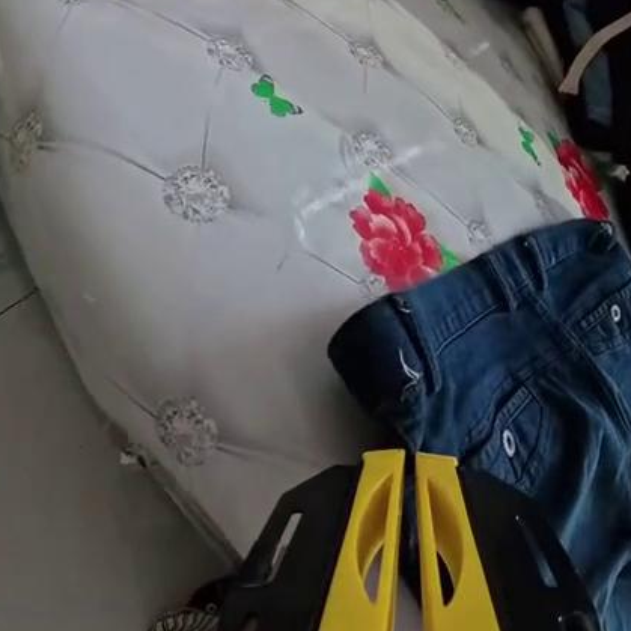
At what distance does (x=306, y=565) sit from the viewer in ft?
0.248

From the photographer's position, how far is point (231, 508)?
186mm

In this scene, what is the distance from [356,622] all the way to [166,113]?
0.240 m

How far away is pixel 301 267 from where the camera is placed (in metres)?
0.225

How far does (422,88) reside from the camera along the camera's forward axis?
13.69 inches

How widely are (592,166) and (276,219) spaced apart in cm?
53.2

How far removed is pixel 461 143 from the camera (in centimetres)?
35.0

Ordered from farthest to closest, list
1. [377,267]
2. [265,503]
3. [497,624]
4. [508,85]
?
[508,85]
[377,267]
[265,503]
[497,624]

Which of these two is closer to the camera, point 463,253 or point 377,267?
point 377,267

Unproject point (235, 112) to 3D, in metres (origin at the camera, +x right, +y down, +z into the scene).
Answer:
(-0.048, -0.116, 0.238)

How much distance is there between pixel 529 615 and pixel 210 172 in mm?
224

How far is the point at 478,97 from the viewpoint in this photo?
0.398 m

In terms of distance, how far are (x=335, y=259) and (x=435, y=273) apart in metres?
0.080

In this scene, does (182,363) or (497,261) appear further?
(497,261)

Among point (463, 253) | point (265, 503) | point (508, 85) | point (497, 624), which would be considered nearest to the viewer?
point (497, 624)

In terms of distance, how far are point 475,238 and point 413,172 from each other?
0.225 feet

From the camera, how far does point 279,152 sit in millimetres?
244

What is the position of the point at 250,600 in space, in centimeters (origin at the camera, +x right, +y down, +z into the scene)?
(-1.5, 5.2, 6.8)

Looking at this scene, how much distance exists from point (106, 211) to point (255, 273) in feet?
0.255

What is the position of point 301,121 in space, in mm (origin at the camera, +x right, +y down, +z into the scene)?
(-13, -121, 263)

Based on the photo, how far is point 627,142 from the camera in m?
0.479

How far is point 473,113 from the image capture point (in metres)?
0.379

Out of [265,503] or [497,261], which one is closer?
[265,503]
